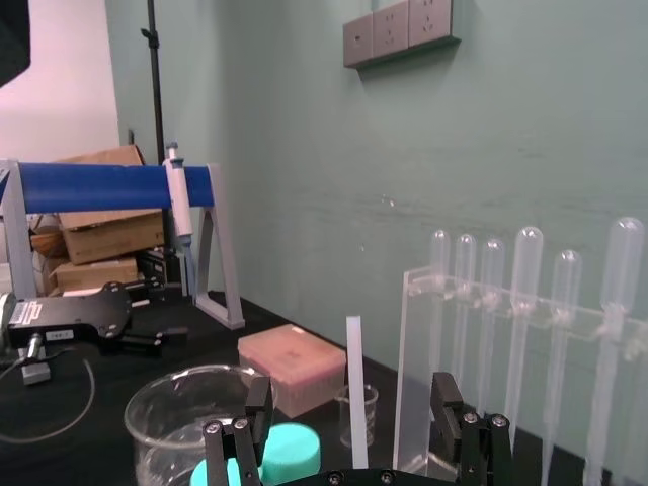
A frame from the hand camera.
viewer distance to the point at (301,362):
447mm
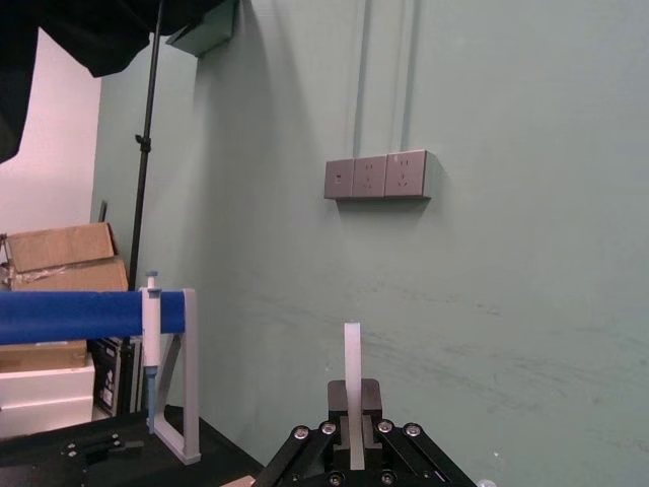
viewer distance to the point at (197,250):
1405mm
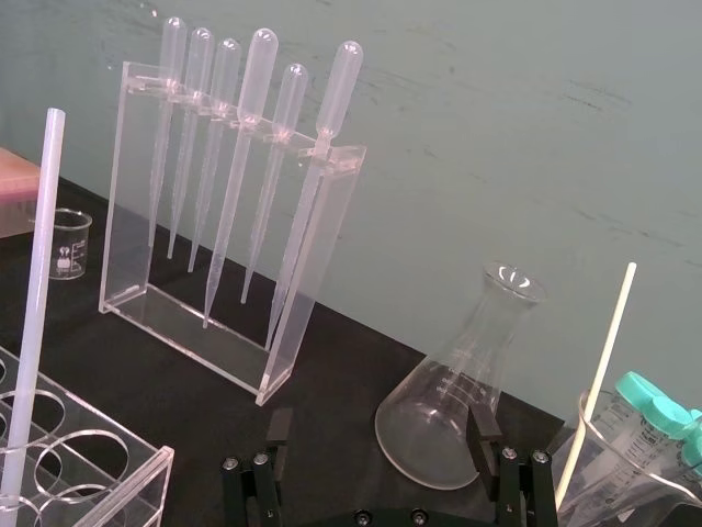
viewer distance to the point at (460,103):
587mm
